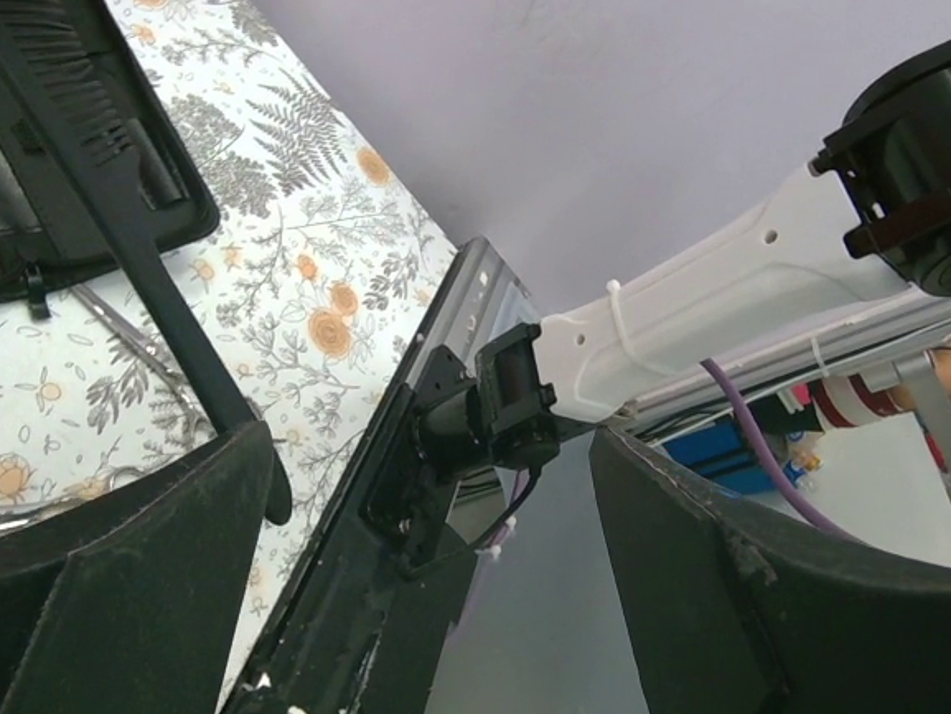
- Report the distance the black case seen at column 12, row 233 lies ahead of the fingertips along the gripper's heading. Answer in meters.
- 0.179 meters
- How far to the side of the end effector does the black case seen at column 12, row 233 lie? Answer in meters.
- left 0.219 meters
